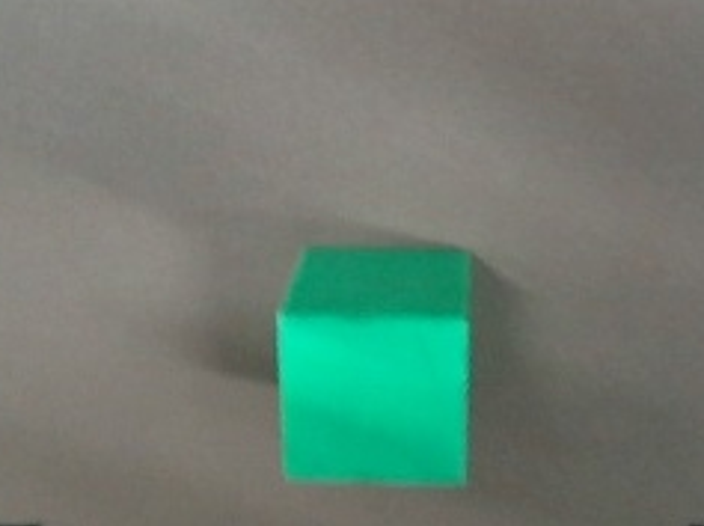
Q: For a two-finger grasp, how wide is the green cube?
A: 0.03 metres
